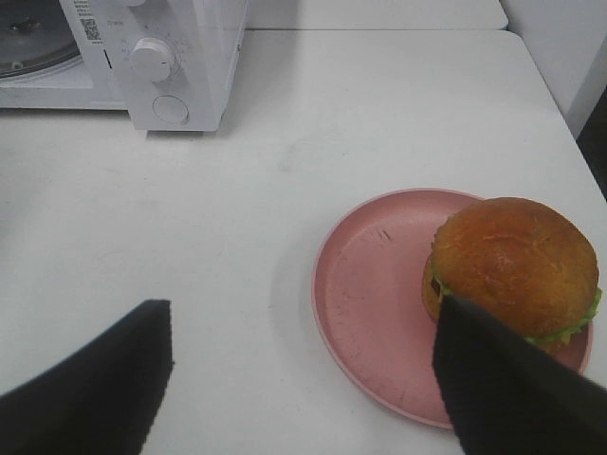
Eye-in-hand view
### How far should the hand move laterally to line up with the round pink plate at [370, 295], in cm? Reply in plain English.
6.1 cm right to line up with the round pink plate at [370, 295].

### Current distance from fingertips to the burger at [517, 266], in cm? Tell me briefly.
My estimate: 20.8 cm.

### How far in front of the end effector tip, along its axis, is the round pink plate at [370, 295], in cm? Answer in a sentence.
That'd be 24.1 cm.

